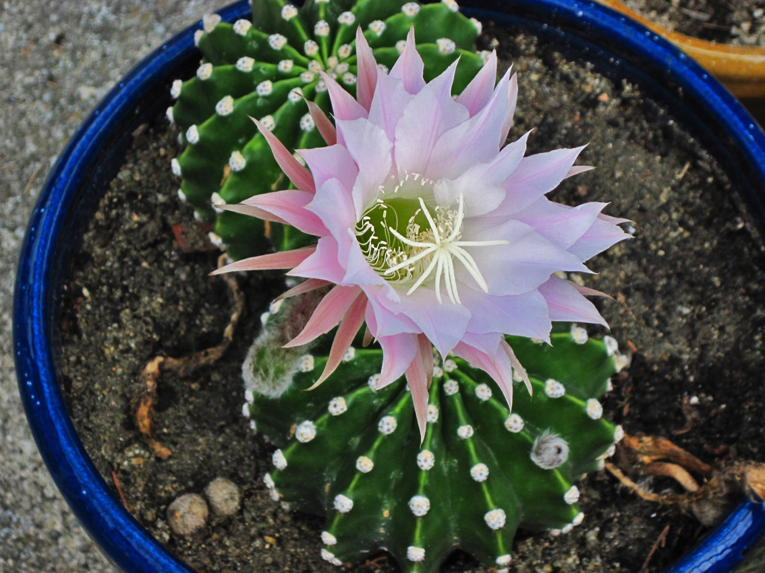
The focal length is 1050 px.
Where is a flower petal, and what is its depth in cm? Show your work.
Pixel: (269, 261)
Edges: (210, 273), (315, 250)
Size in the image = √((315 - 210)² + (273 - 250)²) = 107 px
Physical size ≈ 2.5 cm
Depth = focal length × physical size / size in the image = 1050 × 2.5 / 107 = 24.5 cm
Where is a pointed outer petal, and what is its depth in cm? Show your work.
Pixel: (513, 257)
Edges: (466, 249), (589, 270)
Size in the image = √((589 - 466)² + (270 - 249)²) = 125 px
Physical size ≈ 3.0 cm
Depth = focal length × physical size / size in the image = 1050 × 3.0 / 125 = 25.2 cm
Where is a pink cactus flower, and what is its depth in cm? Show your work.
Pixel: (431, 225)
Edges: (256, 121), (602, 323)
Size in the image = √((602 - 256)² + (323 - 121)²) = 401 px
Physical size ≈ 9.5 cm
Depth = focal length × physical size / size in the image = 1050 × 9.5 / 401 = 24.9 cm
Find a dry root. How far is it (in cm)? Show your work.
Pixel: (181, 369)
Edges: (139, 430), (239, 288)
Size in the image = √((239 - 139)² + (430 - 288)²) = 174 px
Physical size ≈ 5.9 cm
Depth = focal length × physical size / size in the image = 1050 × 5.9 / 174 = 35.6 cm
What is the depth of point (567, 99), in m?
0.396
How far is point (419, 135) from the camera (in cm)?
24.9
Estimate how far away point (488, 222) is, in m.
0.261
